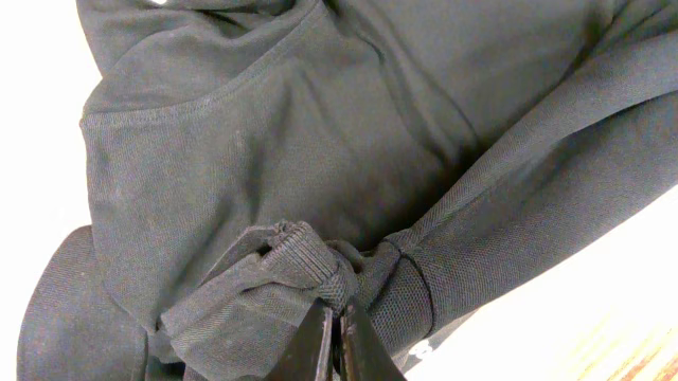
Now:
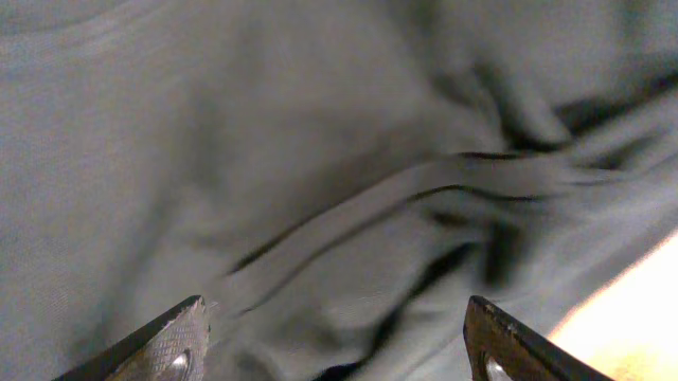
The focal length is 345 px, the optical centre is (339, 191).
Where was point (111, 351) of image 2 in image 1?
on the gripper
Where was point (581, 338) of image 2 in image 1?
[615, 336]
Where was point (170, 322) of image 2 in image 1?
on the gripper
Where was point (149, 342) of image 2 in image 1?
on the gripper
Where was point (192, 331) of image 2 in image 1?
on the gripper
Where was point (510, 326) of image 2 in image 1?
on the gripper
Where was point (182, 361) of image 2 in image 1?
on the gripper
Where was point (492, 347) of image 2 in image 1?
on the gripper
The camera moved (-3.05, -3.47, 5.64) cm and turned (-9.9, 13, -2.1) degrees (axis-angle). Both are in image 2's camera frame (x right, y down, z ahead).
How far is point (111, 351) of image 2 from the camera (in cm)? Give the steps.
Same point in image 1: it moves with the camera, so can't triangulate
Depth ≈ 6.4 cm
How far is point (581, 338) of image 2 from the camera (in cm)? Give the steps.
Same point in image 1: (615, 336)
Lens distortion: small
Corrected for the turn = (615, 336) rotated by (9.9, -13, 2.1) degrees = (491, 263)
Shift in x = 491 − 581 = -90 px
Pixels from centre = 491 − 339 = 152 px
Depth = (focal length × move right − pixels from centre × move ahead) / shift = (345 × (-3.05) − 152 × 5.64) / (-90) = (-1052.25 − 857.28) / (-90) = -1909.53 / (-90) = 21.2 cm
